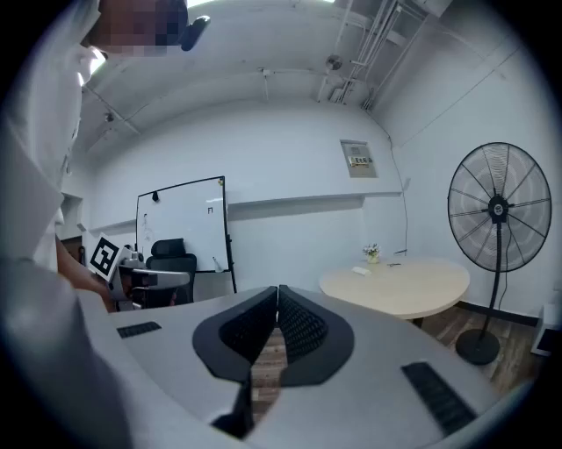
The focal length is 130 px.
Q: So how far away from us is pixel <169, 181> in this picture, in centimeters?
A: approximately 132.9 centimeters
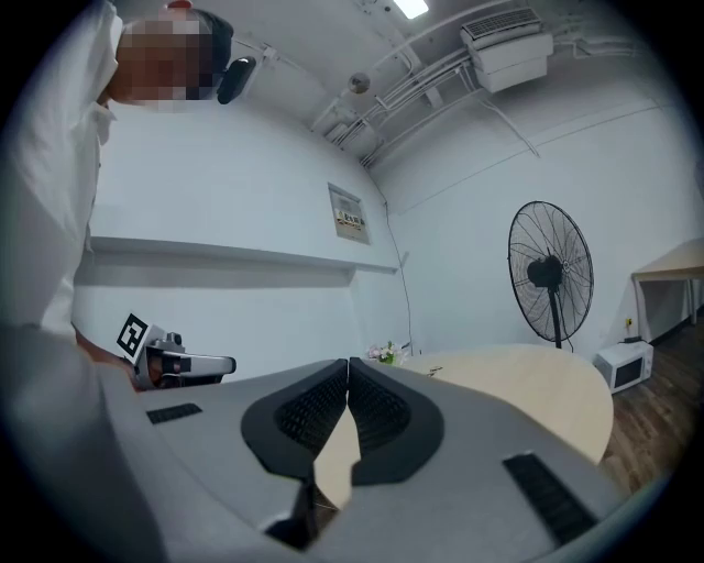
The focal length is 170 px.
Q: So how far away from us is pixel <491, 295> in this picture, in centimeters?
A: approximately 127.2 centimeters
